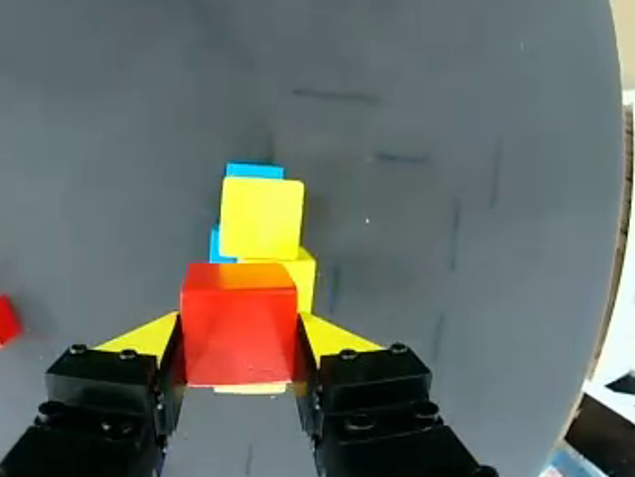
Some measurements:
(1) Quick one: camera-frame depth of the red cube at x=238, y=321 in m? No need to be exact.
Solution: Roughly 0.10 m
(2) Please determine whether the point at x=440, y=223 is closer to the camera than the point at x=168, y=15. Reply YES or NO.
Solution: NO
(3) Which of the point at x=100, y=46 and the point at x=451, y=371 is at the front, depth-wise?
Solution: The point at x=100, y=46
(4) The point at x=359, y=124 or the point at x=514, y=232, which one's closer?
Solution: The point at x=359, y=124
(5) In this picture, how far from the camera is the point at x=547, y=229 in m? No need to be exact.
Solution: Roughly 0.28 m
